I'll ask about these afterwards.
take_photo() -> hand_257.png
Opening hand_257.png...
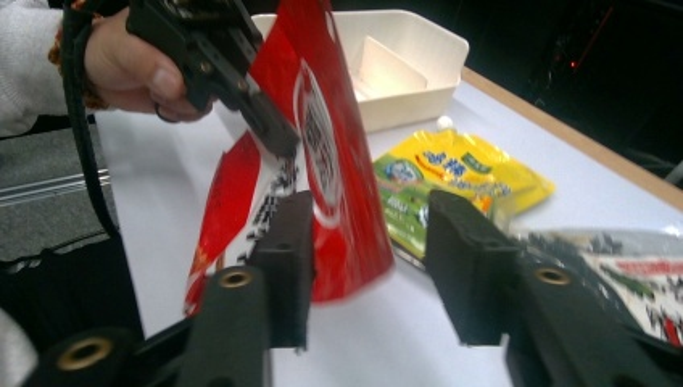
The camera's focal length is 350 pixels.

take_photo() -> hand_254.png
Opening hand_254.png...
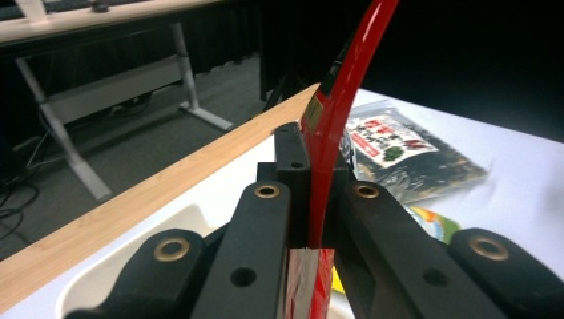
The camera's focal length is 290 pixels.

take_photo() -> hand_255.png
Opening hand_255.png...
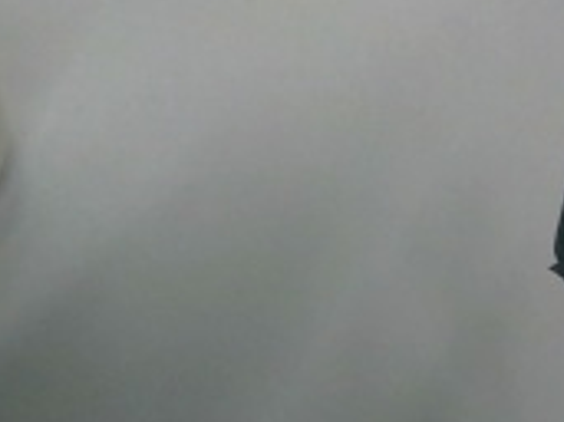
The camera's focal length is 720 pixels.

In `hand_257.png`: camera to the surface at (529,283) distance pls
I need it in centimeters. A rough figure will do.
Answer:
6 centimeters.
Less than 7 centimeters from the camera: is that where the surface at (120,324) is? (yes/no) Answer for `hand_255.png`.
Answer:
No.
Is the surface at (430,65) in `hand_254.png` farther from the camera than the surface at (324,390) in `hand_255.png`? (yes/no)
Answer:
Yes.
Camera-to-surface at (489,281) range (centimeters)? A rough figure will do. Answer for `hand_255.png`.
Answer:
14 centimeters.
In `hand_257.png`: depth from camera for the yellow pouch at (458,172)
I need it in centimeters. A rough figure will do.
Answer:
35 centimeters.
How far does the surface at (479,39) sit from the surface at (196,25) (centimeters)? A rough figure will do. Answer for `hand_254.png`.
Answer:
204 centimeters.
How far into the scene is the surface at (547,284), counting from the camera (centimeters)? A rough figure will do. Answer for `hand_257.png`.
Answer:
6 centimeters.
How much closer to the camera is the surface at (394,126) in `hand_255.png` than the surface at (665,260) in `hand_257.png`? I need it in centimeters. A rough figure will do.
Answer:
13 centimeters.
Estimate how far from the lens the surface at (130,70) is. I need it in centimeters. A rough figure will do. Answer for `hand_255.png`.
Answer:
17 centimeters.
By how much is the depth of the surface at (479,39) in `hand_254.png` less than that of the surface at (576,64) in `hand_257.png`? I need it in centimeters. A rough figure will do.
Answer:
96 centimeters.
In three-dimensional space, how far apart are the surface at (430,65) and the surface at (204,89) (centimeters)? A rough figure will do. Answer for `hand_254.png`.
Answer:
178 centimeters.
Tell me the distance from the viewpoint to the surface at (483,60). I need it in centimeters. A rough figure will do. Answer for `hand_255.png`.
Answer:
17 centimeters.
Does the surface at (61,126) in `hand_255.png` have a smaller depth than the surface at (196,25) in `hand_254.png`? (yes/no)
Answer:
Yes.
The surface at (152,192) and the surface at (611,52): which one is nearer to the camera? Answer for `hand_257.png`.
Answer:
The surface at (152,192).
